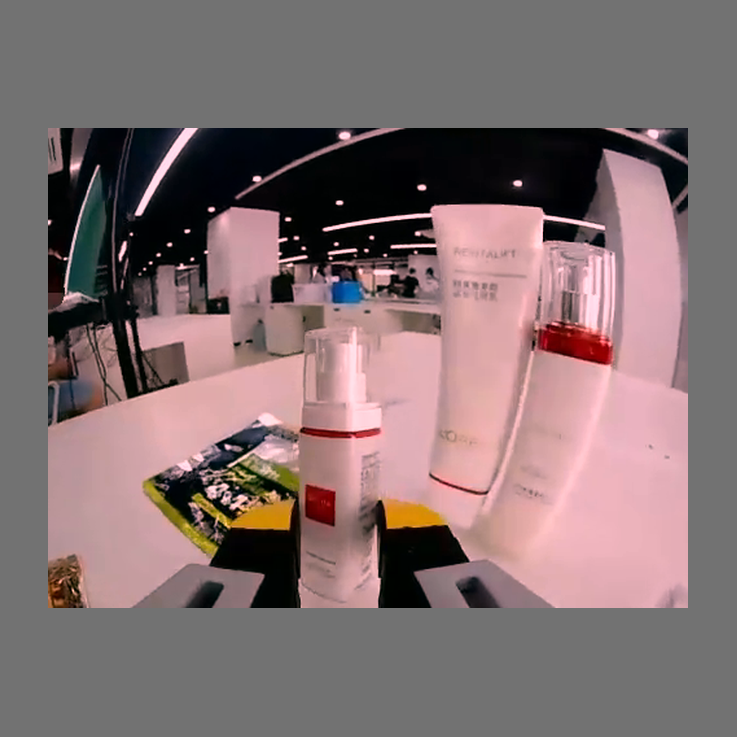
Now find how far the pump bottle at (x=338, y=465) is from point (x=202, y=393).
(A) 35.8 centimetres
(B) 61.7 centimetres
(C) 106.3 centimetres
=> A
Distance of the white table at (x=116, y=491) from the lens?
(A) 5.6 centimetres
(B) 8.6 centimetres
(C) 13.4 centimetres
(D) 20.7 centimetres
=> C
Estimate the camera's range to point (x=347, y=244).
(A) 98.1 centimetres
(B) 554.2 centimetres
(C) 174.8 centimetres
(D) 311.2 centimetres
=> B
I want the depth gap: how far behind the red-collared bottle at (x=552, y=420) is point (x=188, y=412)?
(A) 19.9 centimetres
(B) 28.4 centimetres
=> A
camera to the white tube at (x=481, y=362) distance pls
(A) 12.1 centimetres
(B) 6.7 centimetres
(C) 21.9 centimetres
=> A
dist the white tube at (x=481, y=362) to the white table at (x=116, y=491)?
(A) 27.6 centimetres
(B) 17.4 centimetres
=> A
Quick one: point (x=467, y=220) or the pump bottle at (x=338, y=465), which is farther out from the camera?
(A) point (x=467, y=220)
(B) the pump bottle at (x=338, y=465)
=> A
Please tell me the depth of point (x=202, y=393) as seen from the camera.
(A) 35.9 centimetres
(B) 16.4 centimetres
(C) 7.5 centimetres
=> A
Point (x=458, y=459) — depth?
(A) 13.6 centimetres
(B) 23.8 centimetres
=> A
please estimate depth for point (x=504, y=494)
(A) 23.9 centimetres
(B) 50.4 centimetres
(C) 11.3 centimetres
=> C
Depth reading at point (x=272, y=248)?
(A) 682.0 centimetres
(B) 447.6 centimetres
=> B
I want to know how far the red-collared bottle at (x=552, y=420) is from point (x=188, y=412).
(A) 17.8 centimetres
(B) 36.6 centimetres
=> B
